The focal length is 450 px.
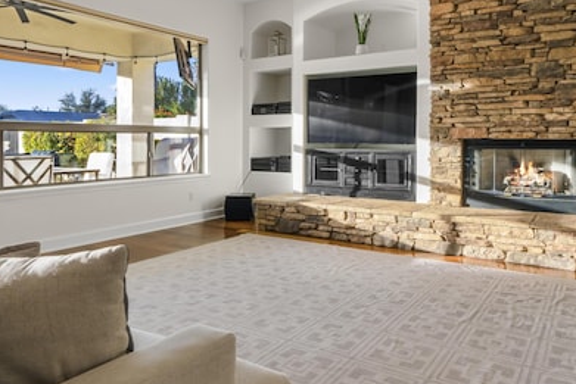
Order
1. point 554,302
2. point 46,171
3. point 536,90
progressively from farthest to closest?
point 46,171
point 536,90
point 554,302

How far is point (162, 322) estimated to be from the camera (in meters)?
2.69

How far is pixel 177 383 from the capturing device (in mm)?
965

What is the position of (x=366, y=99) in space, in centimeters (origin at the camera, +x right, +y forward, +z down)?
(91, 506, -108)

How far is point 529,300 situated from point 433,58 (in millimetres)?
2696

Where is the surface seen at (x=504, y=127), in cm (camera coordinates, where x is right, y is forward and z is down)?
(209, 409, -62)

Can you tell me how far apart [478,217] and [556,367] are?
2058 millimetres

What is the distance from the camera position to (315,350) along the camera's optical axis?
2.26m

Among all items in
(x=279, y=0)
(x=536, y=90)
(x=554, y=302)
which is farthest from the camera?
(x=279, y=0)

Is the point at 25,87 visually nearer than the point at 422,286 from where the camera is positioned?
No

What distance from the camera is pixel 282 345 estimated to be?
2343 mm

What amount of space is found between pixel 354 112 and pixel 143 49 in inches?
101

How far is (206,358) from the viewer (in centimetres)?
101

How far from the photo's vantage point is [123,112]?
5.21 m

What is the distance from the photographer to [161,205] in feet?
17.9

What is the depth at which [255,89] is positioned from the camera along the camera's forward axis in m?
6.21

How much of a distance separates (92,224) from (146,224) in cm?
62

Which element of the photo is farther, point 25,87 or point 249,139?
point 249,139

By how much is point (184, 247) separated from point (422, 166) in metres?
2.52

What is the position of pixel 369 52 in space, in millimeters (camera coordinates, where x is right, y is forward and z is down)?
(979, 5192, -1689)

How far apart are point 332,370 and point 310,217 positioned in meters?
2.79

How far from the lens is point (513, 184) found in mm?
4233
